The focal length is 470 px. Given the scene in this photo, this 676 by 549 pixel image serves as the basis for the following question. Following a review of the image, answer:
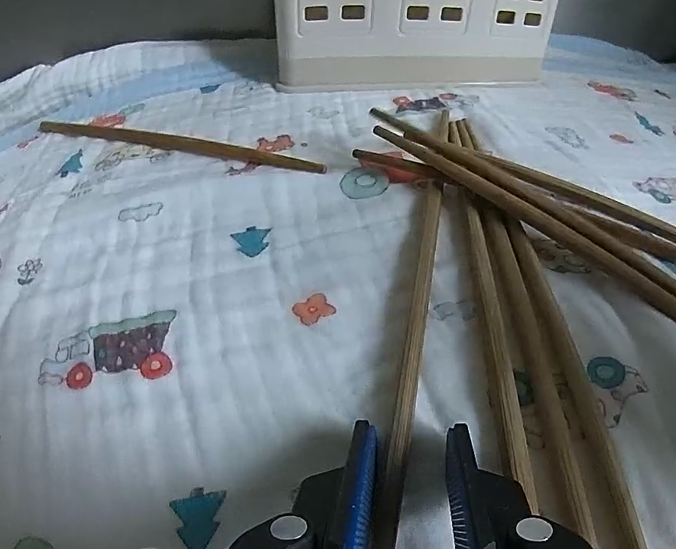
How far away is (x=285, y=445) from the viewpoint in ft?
0.408

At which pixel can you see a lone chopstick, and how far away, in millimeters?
(178, 144), 242 millimeters

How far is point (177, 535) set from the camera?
0.106 meters

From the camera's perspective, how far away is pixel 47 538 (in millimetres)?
103

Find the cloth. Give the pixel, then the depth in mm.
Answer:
(101, 285), 172 mm

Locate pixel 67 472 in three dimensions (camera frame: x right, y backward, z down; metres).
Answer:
(-0.085, -0.118, 0.057)

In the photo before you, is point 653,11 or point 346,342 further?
point 653,11

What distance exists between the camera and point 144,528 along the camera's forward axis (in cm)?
10.7

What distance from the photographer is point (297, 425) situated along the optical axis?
0.421 feet

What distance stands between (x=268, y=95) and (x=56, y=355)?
0.679ft

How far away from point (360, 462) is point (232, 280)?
9.4 cm

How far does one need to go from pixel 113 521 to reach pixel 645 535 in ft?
0.486

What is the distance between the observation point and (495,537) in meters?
0.069

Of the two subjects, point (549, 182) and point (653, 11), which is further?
point (653, 11)

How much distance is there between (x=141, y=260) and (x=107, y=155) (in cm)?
10.7

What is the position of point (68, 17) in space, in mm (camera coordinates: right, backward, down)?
(-225, -294, -209)

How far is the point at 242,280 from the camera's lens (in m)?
0.169

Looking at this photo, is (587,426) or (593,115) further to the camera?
(593,115)

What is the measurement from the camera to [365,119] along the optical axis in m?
0.256
